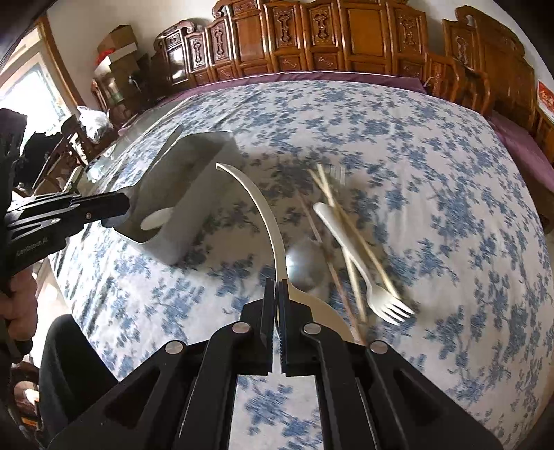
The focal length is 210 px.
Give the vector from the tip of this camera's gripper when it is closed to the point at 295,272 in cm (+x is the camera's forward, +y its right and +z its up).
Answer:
(7.8, 1.9, -0.2)

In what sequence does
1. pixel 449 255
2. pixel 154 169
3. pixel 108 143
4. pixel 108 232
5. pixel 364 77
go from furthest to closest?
pixel 108 143
pixel 364 77
pixel 108 232
pixel 154 169
pixel 449 255

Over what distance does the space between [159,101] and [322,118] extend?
1731mm

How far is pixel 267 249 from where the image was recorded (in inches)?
9.05

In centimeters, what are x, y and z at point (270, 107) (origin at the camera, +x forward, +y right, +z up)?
(44.2, -1.3, 30.0)

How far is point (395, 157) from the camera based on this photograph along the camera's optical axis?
27.0 cm

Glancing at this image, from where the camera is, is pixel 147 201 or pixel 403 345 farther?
pixel 147 201

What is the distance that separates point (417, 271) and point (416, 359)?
0.09 metres

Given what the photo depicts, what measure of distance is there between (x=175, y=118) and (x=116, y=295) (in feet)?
1.92

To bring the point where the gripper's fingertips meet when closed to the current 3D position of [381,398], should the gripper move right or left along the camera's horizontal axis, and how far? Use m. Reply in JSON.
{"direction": "right", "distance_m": 0.031}

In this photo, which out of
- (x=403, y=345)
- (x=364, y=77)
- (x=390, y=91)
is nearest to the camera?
(x=403, y=345)

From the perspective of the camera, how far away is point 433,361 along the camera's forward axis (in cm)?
12.6

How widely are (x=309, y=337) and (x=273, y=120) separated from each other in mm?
422

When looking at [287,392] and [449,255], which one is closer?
[287,392]

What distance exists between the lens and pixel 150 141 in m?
0.51

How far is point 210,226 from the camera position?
0.872ft

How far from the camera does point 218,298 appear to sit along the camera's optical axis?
0.683 ft

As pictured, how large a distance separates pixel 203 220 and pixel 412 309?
260mm

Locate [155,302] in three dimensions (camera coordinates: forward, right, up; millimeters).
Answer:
(217, -143, -82)

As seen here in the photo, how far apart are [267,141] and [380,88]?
39.5 centimetres

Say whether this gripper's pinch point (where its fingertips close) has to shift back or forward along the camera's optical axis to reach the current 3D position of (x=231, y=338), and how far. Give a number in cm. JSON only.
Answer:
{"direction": "back", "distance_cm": 5.8}

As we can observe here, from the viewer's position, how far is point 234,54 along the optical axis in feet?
3.40

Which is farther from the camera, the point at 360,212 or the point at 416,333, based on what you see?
the point at 360,212

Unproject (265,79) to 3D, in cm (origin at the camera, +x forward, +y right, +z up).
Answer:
(94.5, -5.5, 84.1)

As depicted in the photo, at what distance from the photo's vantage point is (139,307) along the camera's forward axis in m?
0.22

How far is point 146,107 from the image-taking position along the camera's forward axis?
1343 millimetres

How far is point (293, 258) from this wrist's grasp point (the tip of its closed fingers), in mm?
90
